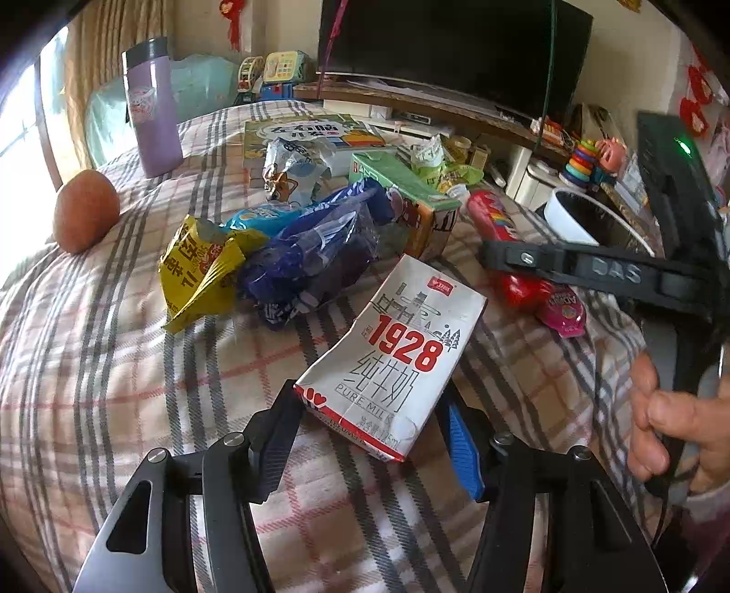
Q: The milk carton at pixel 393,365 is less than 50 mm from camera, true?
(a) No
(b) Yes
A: a
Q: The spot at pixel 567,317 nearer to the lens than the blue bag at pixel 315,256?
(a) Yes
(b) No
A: b
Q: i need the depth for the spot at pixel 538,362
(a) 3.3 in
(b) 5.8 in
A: b
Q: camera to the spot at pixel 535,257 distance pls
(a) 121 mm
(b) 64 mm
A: a
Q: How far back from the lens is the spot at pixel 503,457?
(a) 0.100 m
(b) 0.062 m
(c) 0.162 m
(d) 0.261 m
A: b
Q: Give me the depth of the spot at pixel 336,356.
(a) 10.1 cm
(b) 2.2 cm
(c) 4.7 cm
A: a
